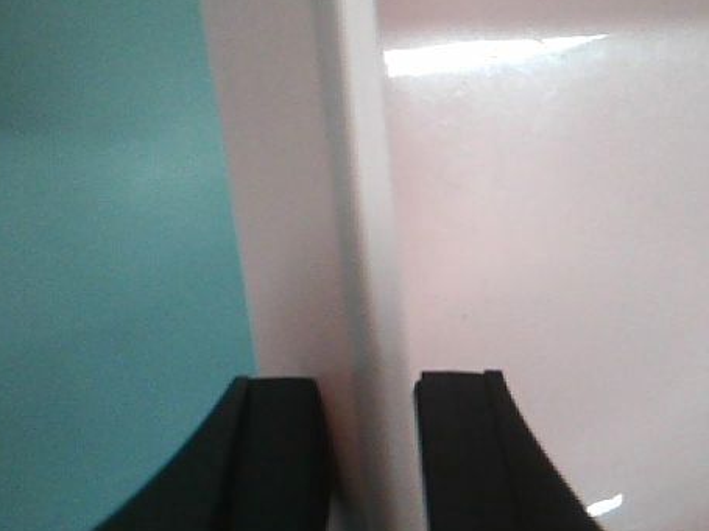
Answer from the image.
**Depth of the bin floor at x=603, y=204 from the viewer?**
23.3 centimetres

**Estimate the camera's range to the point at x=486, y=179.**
21.8 centimetres

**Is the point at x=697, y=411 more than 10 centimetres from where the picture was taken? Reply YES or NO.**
YES

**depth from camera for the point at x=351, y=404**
11.1 centimetres

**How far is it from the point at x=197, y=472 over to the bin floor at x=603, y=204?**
17.6 centimetres

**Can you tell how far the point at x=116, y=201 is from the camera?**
122.4 centimetres

